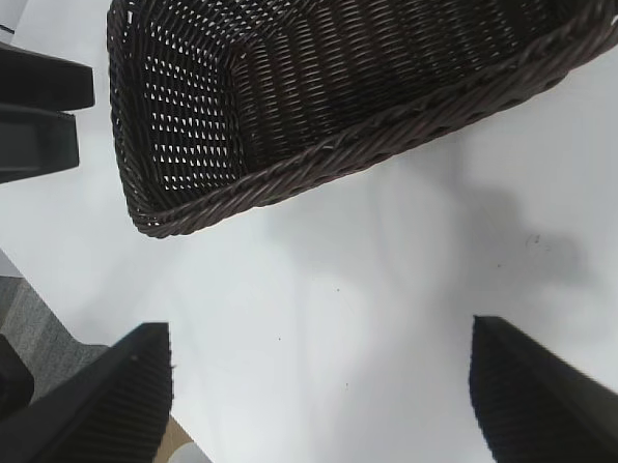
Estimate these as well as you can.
pixel (359, 178) distance to camera = 34.3 centimeters
nearer of pixel (88, 189) and pixel (394, 281) = pixel (394, 281)
pixel (456, 39) distance from pixel (359, 178) = 10.2 centimeters
